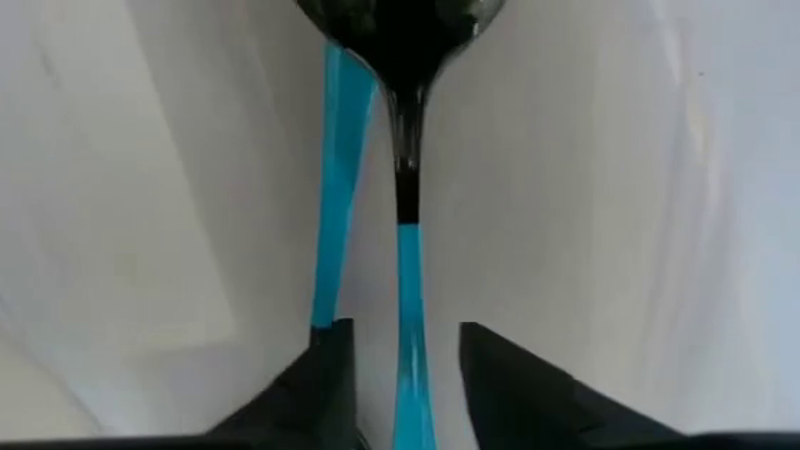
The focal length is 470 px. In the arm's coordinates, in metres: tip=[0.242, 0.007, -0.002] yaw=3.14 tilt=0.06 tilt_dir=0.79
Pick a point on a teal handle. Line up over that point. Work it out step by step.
Teal handle: pixel (348, 78)
Spot straight below the gripper: (419, 324)
Gap right in the image: about -0.016 m
Gap up in the image: about 0.056 m
Image right, in the arm's axes = (cos(yaw), sin(yaw)) = (cos(3.14), sin(3.14)) = (-1.000, 0.002)
Image up, in the arm's axes = (-sin(yaw), cos(yaw)) = (-0.002, -1.000)
Move = gap right * image right + gap up * image up = -0.016 * (-1.000, 0.002) + 0.056 * (-0.002, -1.000) = (0.016, -0.056) m
Target = tip + move = (0.242, 0.007) + (0.016, -0.056) = (0.258, -0.049) m
Distance to move = sqrt(0.016^2 + (-0.056)^2) = 0.058 m
Lined up before moving (within 0.02 m)? 0.058 >= 0.02, so no
